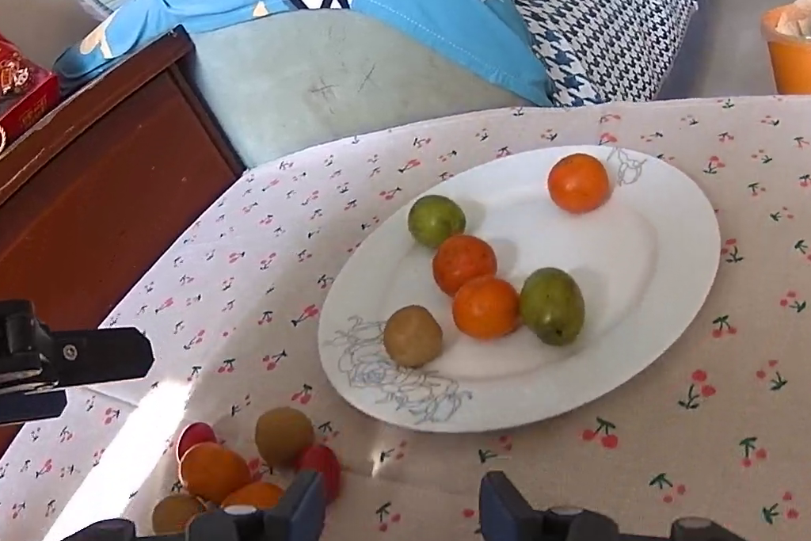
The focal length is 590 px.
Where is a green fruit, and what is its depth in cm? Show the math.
Position in the image: (552, 304)
Endpoints: (552, 268), (552, 344)
Apparent size = 344 - 268 = 76 px
Physical size ~ 3.2 cm
Depth = focal length * physical size / apparent size = 590 * 3.2 / 76 = 24.8 cm
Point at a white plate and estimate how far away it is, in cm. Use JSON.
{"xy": [640, 257], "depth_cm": 25.6}
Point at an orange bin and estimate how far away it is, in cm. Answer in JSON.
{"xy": [807, 68], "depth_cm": 52.1}
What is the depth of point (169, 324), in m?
0.416
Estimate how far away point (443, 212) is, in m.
0.313
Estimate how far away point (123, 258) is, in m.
0.492
